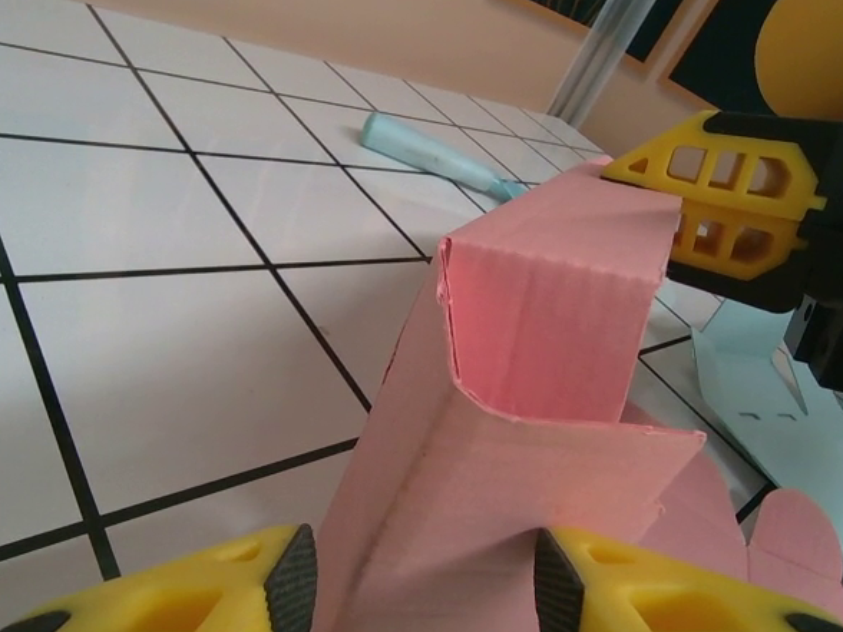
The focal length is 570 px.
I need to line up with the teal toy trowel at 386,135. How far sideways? Should be 2.6 centimeters to the left.
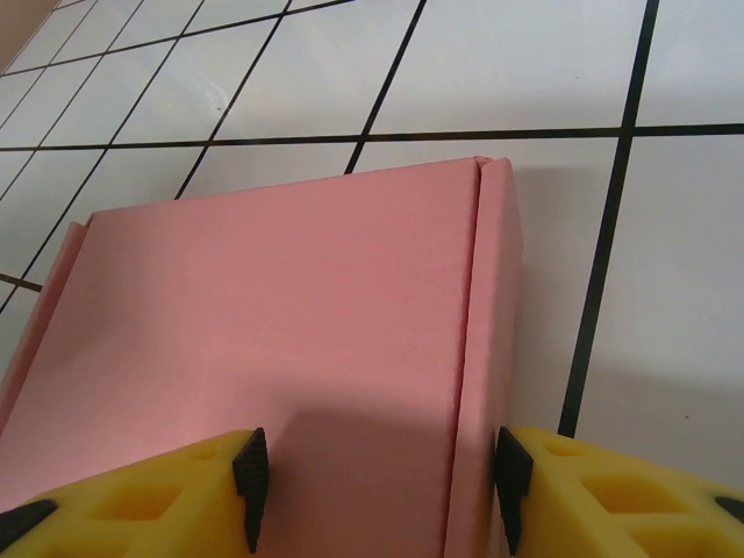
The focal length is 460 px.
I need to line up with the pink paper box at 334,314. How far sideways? Should be 1.1 centimeters to the left.
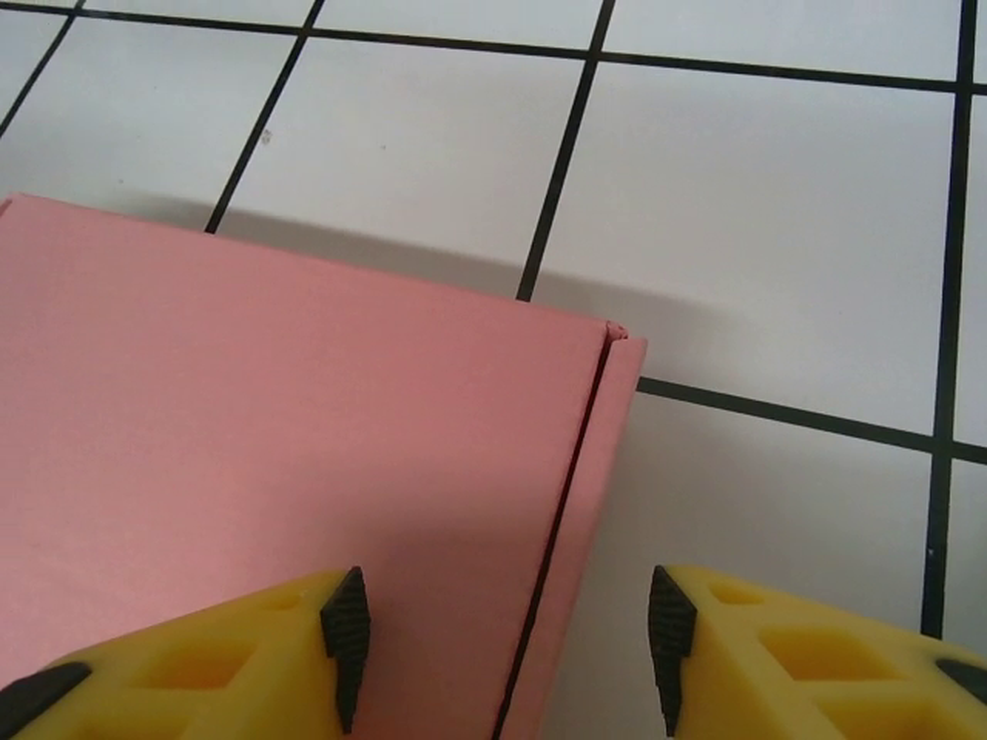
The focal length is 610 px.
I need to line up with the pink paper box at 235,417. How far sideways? Should be 5.1 centimeters to the left.
